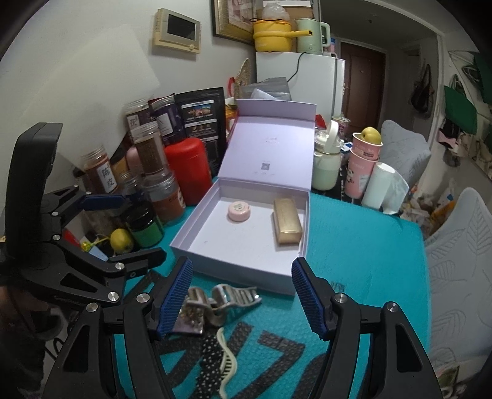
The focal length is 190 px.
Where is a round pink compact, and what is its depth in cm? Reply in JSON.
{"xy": [240, 209], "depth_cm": 41.3}
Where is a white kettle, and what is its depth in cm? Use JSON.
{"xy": [327, 162], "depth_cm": 44.2}
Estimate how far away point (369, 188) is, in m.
0.420
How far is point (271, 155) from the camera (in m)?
0.446
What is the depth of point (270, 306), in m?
0.271
